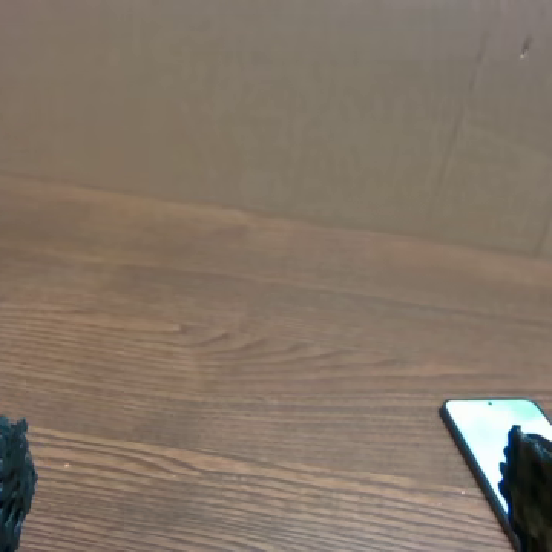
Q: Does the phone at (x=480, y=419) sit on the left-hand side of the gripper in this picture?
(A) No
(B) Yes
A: A
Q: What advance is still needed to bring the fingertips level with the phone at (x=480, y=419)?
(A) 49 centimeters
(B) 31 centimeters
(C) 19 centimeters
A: C
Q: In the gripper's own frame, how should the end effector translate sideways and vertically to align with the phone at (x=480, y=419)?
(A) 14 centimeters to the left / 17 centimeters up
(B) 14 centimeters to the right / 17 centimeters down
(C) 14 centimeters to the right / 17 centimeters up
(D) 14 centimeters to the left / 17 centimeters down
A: B
